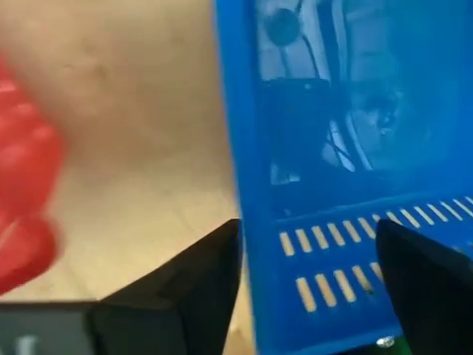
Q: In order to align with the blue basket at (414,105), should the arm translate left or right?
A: right
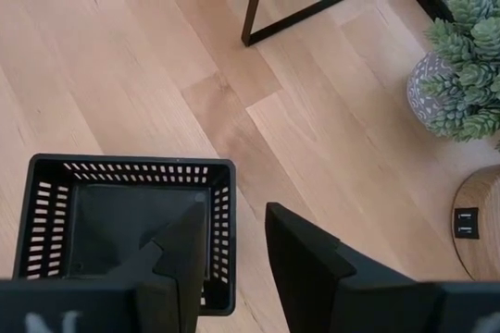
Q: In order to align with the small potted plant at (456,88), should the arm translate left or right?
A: right
